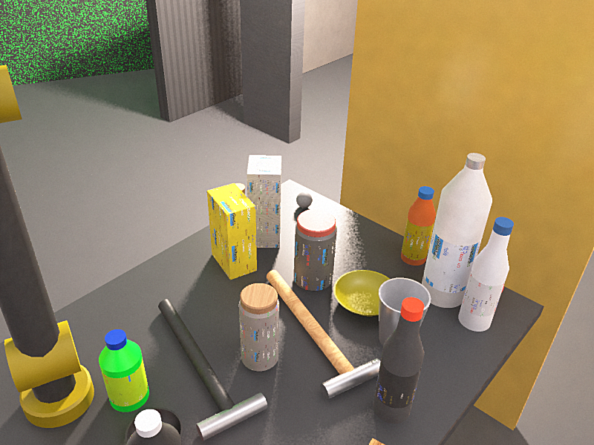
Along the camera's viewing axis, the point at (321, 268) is 107.7 cm out.
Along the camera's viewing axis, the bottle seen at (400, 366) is 79.7 cm out.
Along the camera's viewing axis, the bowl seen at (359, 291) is 111.2 cm out.
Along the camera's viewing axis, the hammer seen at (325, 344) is 97.4 cm out.
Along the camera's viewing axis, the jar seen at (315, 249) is 104.6 cm out.
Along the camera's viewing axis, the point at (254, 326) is 88.2 cm out.
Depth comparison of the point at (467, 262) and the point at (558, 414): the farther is the point at (558, 414).
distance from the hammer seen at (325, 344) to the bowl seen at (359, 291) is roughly 17.4 cm
